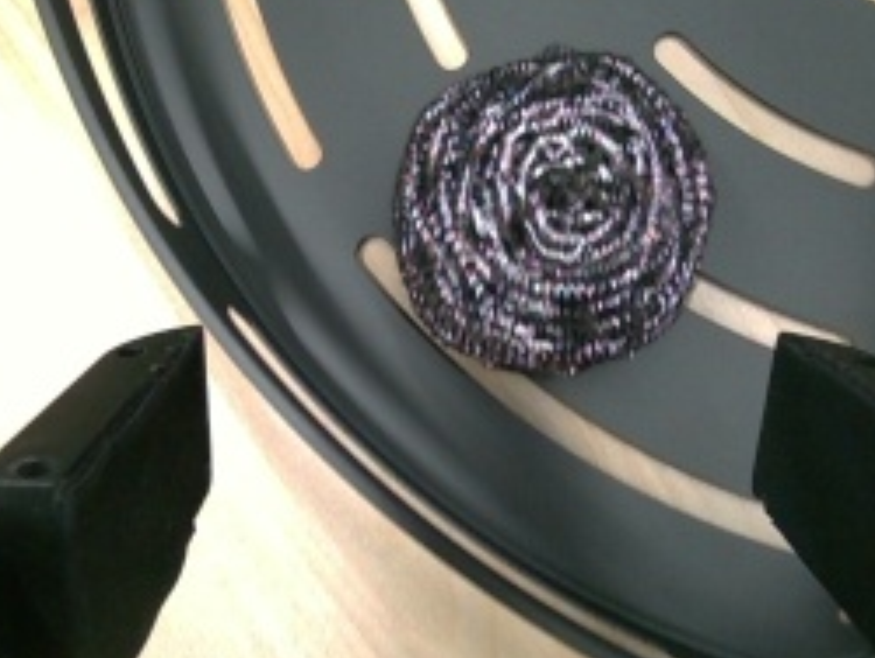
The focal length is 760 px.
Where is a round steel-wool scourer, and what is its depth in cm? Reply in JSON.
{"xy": [554, 183], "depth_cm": 13.1}
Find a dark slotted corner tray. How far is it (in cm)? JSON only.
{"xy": [694, 603], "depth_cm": 16.4}
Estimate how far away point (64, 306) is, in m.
0.18
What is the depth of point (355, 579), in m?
0.17
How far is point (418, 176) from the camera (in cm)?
13.9
